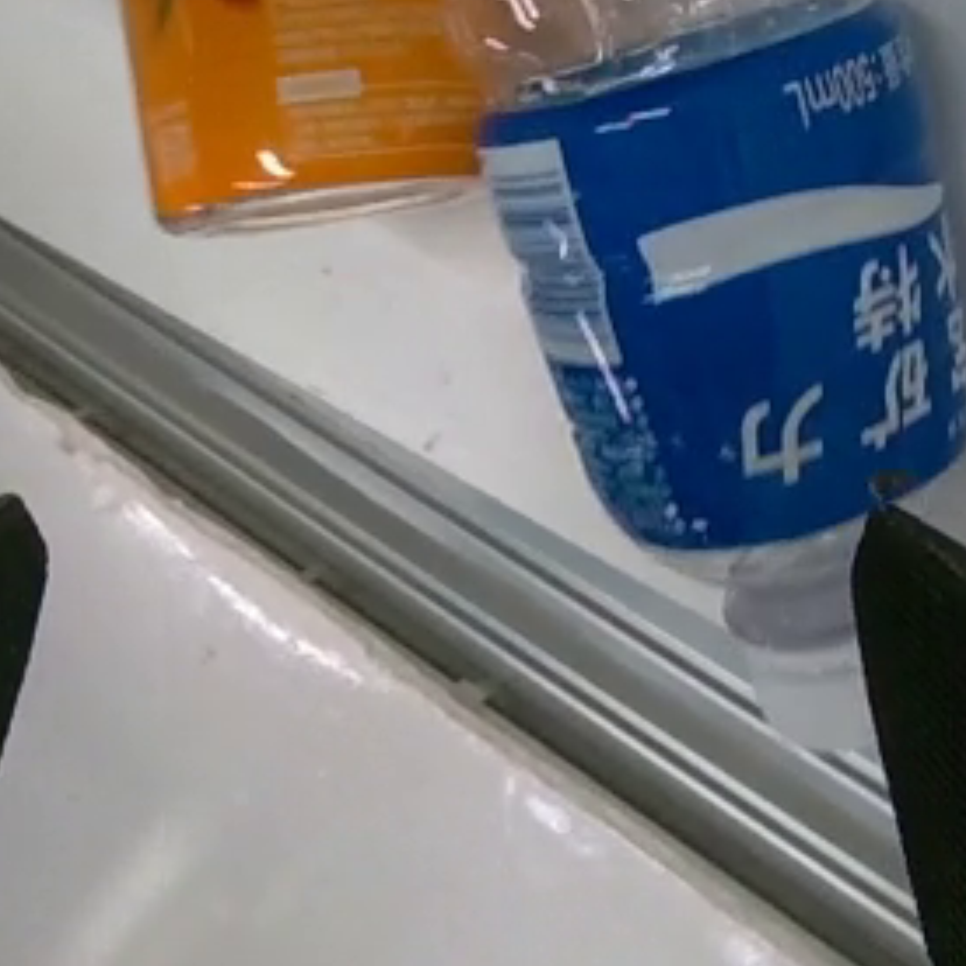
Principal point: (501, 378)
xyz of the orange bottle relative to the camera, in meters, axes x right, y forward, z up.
(-0.030, 0.206, 0.045)
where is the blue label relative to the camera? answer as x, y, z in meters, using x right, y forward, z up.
(0.030, 0.181, 0.019)
